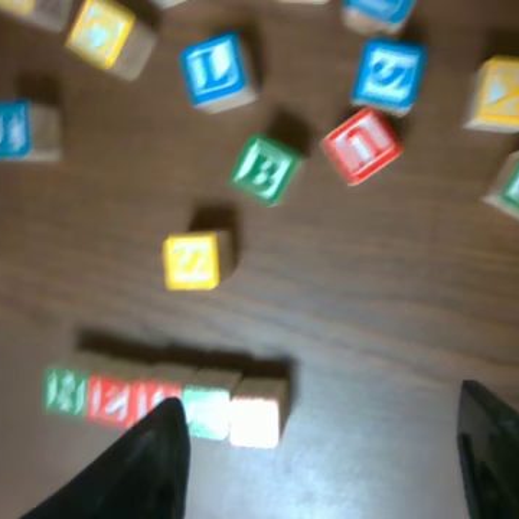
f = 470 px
[request] Quick one: tapping the yellow block located at 192,250 to move it farther from the yellow-faced cube located at 512,81. left or right side, as seen in the image?
[reply] right
[request] A caption banner slides in from one edge of the photo. From which edge, top or bottom, must it come to cover the yellow block located at 192,250 before the yellow-faced cube located at 512,81?
[reply] bottom
[request] If someone wants the gripper to back off from the yellow-faced cube located at 512,81, which way, right or left, should they move it in the camera's view?
[reply] left
